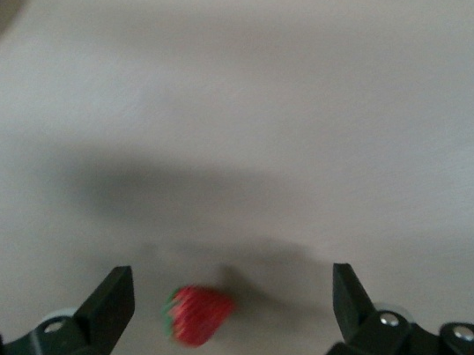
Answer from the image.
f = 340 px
can u tell if the small red strawberry near (196, 311) is left or right of gripper
A. right B. left

B

